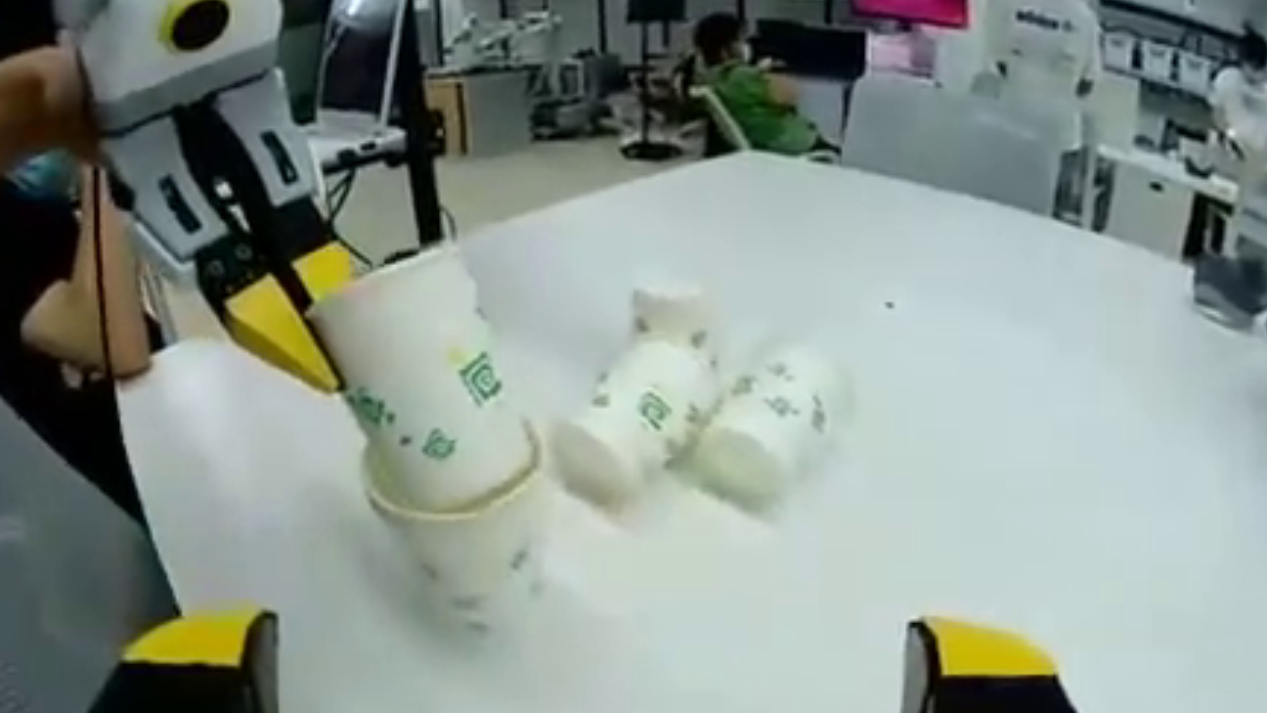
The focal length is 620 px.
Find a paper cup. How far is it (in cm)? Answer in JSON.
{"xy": [403, 333], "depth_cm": 20.0}
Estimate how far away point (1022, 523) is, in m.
0.290
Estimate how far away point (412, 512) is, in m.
0.213
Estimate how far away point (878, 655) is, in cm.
23.3
